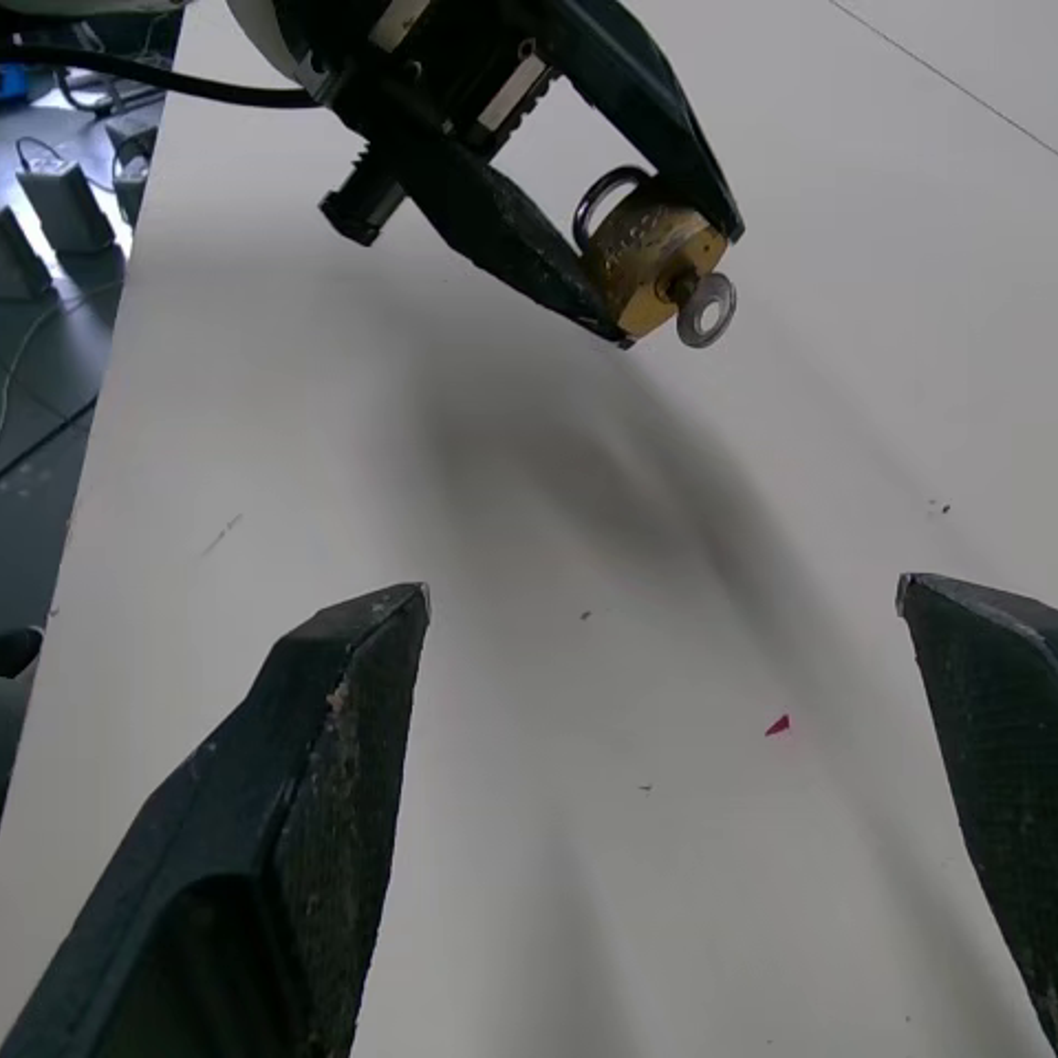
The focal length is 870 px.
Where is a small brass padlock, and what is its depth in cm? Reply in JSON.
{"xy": [655, 252], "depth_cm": 17.5}
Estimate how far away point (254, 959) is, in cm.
6.2
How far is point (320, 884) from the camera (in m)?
0.068
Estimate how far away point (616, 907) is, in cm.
16.0
